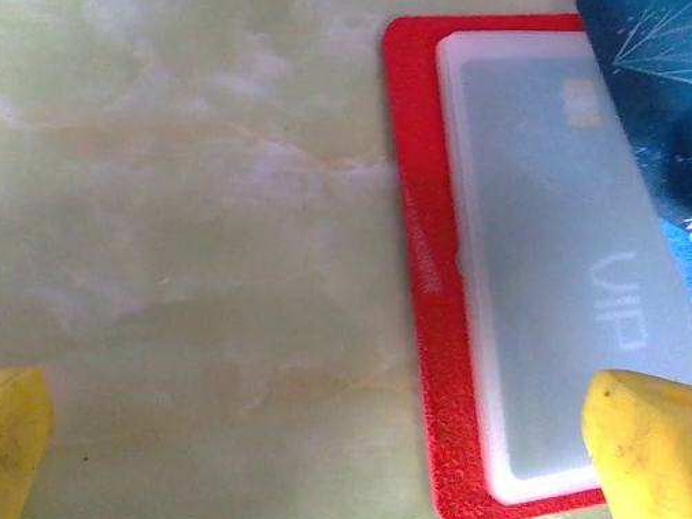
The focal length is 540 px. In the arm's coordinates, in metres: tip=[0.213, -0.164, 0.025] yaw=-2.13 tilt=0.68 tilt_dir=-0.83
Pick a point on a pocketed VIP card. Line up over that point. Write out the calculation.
Pocketed VIP card: at (555, 264)
Spot straight below the gripper: (300, 352)
Offset right in the image ≈ 0.052 m
Offset up in the image ≈ 0.018 m
Image right, in the arm's axes = (cos(yaw), sin(yaw)) = (cos(-2.13), sin(-2.13)) = (-0.531, -0.848)
Image up, in the arm's axes = (-sin(yaw), cos(yaw)) = (0.848, -0.531)
Move = offset right * image right + offset up * image up = 0.052 * (-0.531, -0.848) + 0.018 * (0.848, -0.531) = (-0.012, -0.054) m
New position = tip + move = (0.213, -0.164) + (-0.012, -0.054) = (0.201, -0.218) m
Distance to move = sqrt((-0.012)^2 + (-0.054)^2) = 0.055 m
Lined up to begin with (within 0.02 m)? 0.055 >= 0.02, so no
